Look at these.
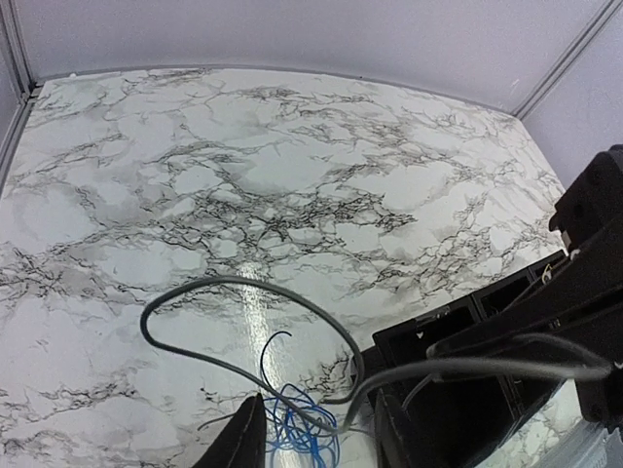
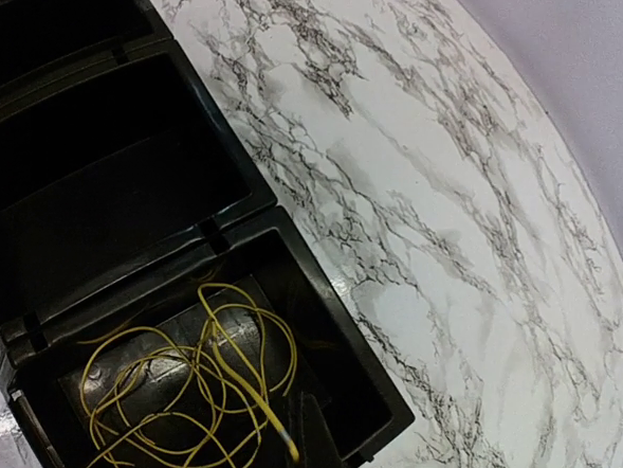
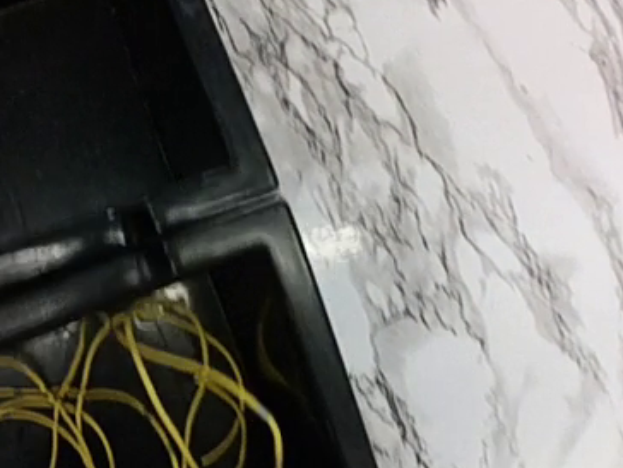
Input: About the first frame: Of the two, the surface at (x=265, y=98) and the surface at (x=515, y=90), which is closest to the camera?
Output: The surface at (x=265, y=98).
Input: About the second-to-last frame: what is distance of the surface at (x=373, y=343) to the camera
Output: 24.0 centimeters.
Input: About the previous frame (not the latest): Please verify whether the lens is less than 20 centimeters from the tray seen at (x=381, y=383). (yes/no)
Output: Yes.
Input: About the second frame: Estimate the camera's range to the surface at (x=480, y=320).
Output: 27.2 centimeters.
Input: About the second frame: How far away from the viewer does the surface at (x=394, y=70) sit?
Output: 33.9 centimeters.
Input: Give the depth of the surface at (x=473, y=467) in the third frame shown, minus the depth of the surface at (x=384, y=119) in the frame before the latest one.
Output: -7.1 centimeters.
